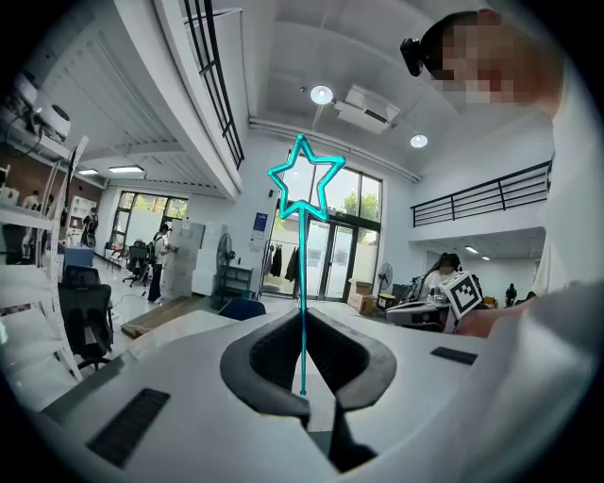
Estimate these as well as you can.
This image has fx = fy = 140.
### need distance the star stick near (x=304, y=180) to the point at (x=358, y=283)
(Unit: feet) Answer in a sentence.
The actual distance between the star stick near (x=304, y=180) and the point at (x=358, y=283) is close to 13.0 ft.

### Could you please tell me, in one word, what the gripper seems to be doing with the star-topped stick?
Holding.

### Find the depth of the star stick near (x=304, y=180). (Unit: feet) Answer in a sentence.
Seen from the camera, the star stick near (x=304, y=180) lies at a depth of 16.0 ft.

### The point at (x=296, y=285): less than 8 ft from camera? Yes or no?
no

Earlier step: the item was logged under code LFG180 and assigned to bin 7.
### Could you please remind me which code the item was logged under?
It was LFG180.

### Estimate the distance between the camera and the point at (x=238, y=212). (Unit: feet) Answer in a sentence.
The estimated depth of the point at (x=238, y=212) from the camera is 12.9 ft.

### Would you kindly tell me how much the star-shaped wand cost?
I'm sorry, but the photo doesn't show how much the wand cost.

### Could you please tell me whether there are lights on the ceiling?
Yes, there are lights on the ceiling.

